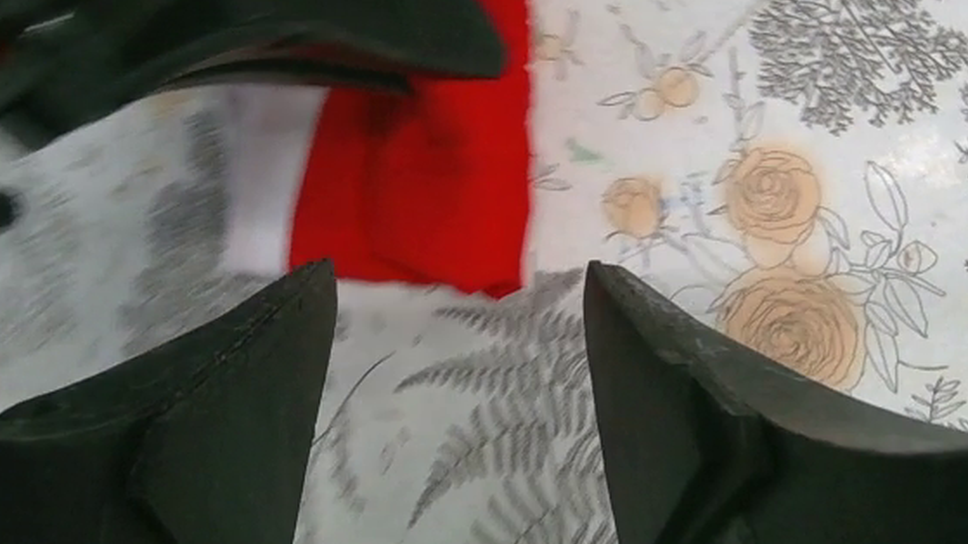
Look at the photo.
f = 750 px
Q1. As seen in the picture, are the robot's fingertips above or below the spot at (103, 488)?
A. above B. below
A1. A

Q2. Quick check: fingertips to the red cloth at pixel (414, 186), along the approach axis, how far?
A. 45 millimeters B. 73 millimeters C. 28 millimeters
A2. B

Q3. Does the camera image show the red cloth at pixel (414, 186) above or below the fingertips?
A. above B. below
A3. A

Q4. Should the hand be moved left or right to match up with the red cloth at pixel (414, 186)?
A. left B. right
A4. A

